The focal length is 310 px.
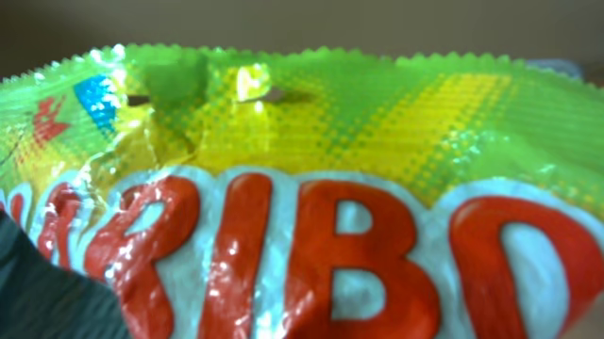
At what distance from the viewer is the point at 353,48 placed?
459mm

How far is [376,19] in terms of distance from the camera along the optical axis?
390mm

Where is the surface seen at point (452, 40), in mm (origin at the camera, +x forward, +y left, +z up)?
(384, -194, 163)

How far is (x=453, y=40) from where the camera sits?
0.384 meters

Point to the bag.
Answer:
(312, 180)

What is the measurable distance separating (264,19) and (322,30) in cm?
8.9

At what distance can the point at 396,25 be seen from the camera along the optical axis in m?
0.390

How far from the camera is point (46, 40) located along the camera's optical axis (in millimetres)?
587

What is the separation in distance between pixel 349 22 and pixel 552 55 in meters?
0.247

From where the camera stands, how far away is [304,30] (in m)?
0.453

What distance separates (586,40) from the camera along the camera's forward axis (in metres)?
0.331

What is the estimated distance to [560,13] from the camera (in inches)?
12.26

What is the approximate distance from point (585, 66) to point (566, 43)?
0.161ft

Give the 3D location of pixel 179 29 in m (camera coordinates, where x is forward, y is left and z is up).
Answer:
(0.543, 0.213, 0.248)

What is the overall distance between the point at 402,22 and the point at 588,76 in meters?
0.233
